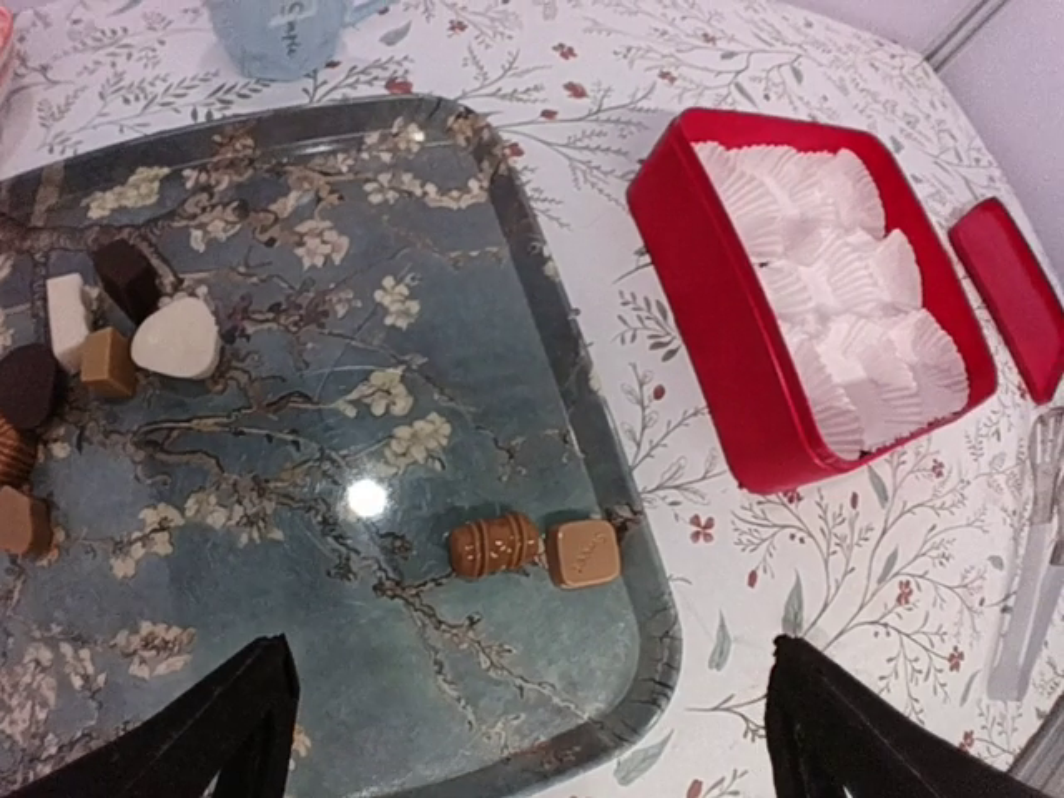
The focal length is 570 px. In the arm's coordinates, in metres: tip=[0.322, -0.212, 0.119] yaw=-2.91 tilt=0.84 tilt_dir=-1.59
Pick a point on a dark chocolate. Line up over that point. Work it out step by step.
Dark chocolate: at (123, 266)
Where the gripper would land: (448, 635)
Offset right in the image ≈ -0.138 m
Offset up in the image ≈ 0.122 m
Image right, in the arm's axes = (cos(yaw), sin(yaw)) = (cos(-2.91), sin(-2.91)) = (-0.973, -0.230)
Image up, in the arm's axes = (-sin(yaw), cos(yaw)) = (0.230, -0.973)
Move = offset right × image right + offset up × image up = -0.138 × (-0.973, -0.230) + 0.122 × (0.230, -0.973) = (0.162, -0.087) m
New position = tip + move = (0.322, -0.212) + (0.162, -0.087) = (0.484, -0.299) m
Length of the move = √(0.162² + (-0.087)²) = 0.184 m
Lined up already (within 0.02 m)? 0.184 ≥ 0.02, so no
